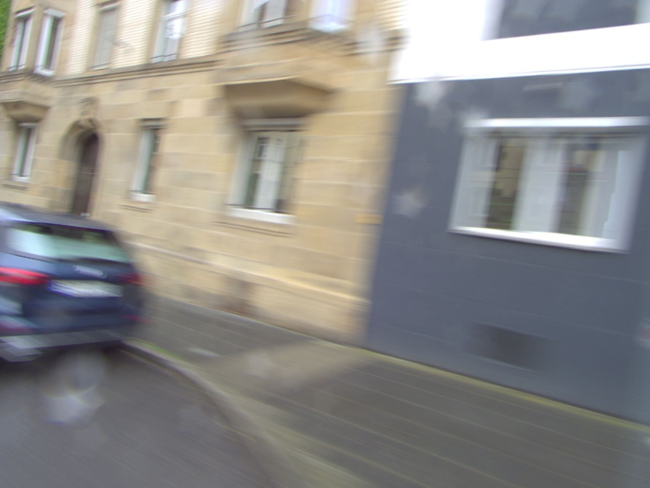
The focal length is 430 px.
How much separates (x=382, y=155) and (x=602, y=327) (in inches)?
148

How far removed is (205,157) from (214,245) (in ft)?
6.14

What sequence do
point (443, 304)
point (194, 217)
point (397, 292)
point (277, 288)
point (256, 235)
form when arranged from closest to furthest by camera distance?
point (443, 304)
point (397, 292)
point (277, 288)
point (256, 235)
point (194, 217)

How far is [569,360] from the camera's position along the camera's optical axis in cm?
510

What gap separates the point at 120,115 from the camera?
11061 millimetres

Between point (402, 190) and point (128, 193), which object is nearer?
point (402, 190)

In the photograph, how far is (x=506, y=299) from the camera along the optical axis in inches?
219

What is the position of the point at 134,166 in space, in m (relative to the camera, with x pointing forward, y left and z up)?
(10.66, 4.75, 1.85)

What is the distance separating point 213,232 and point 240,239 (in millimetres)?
774

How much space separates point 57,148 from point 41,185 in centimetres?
126

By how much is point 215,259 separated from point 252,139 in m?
2.59

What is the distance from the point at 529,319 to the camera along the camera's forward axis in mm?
5387

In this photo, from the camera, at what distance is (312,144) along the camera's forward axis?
7590 millimetres

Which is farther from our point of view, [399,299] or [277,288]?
[277,288]

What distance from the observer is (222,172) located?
877 centimetres

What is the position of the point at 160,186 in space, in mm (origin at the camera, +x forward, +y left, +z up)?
(9800, 3781, 1270)

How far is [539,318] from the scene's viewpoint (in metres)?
5.35

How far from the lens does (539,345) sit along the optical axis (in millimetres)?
5443

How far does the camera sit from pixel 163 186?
976cm

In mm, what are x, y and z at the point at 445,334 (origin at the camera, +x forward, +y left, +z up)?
(5915, -1677, -1221)

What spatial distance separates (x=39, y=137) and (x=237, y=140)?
28.0 ft

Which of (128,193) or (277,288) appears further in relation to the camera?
(128,193)

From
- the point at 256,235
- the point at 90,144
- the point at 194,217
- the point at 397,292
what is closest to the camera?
the point at 397,292
